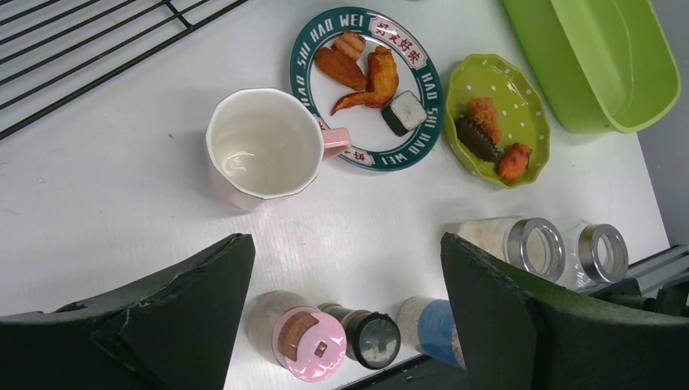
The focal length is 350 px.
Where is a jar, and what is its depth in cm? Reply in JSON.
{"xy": [522, 240], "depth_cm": 34.8}
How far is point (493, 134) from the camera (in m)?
0.464
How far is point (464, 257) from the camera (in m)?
0.120
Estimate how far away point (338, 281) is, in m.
0.372
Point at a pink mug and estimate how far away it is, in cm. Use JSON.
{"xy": [269, 145], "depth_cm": 32.0}
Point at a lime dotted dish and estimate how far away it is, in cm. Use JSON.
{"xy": [487, 77], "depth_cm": 51.0}
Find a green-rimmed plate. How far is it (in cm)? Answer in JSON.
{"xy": [381, 150], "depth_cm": 41.3}
